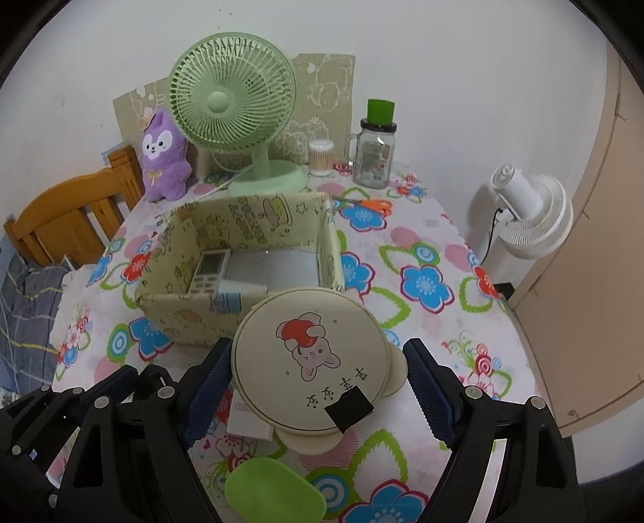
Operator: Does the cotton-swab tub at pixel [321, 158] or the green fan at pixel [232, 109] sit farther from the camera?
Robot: The cotton-swab tub
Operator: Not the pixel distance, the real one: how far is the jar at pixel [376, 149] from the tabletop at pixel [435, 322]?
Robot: 33 cm
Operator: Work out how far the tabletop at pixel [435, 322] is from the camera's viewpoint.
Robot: 28 cm
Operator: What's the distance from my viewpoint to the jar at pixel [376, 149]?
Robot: 42 cm
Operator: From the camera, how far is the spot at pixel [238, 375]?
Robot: 10 cm
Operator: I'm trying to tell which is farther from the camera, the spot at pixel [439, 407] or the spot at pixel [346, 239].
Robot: The spot at pixel [346, 239]
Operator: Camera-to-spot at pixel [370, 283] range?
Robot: 32 cm
